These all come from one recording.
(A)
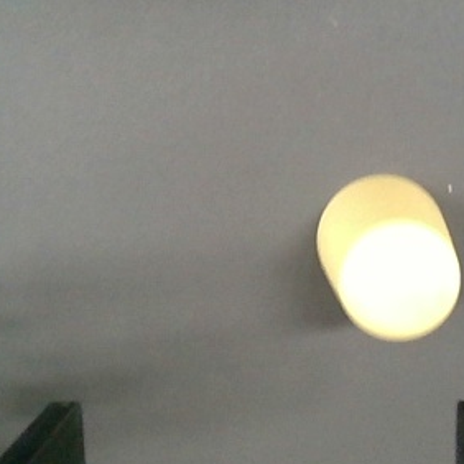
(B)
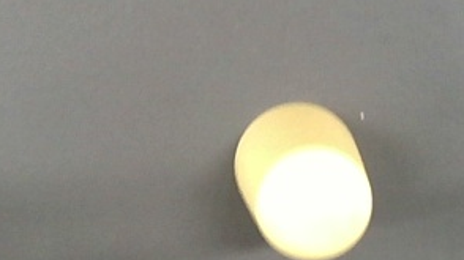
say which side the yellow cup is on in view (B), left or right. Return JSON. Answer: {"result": "right"}
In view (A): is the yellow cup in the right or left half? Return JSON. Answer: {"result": "right"}
